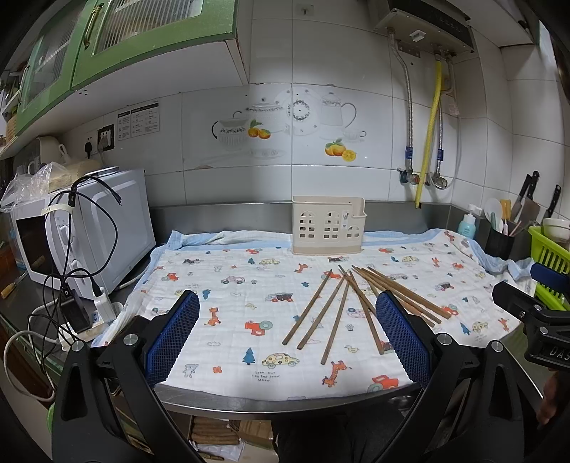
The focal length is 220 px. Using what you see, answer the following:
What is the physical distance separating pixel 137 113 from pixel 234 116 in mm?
338

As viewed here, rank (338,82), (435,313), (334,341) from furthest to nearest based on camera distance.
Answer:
(338,82) → (435,313) → (334,341)

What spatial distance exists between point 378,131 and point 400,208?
0.27 meters

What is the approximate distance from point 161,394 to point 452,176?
1.04 metres

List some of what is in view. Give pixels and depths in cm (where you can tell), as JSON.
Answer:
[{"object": "cream plastic utensil holder", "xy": [328, 230], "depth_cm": 55.4}, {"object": "white microwave", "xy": [89, 232]}, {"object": "cartoon-print cloth", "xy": [242, 296], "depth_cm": 41.3}]

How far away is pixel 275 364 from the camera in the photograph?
268 mm

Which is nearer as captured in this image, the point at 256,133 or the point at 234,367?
the point at 234,367

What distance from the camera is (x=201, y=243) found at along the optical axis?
62.1 cm

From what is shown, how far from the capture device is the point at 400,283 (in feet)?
1.45

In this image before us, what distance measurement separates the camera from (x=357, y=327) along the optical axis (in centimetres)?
33.3

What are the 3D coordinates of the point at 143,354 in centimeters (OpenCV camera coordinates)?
(-5.2, 4.5, 5.7)

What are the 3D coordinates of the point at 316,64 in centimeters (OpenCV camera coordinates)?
(8.6, -49.6, 51.7)

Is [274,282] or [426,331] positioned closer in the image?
[426,331]

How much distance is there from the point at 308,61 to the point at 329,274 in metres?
0.60

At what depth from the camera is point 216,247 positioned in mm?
610

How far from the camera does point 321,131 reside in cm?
59.8

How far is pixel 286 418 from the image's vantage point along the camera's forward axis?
19.7cm

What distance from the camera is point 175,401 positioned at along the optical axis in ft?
0.62
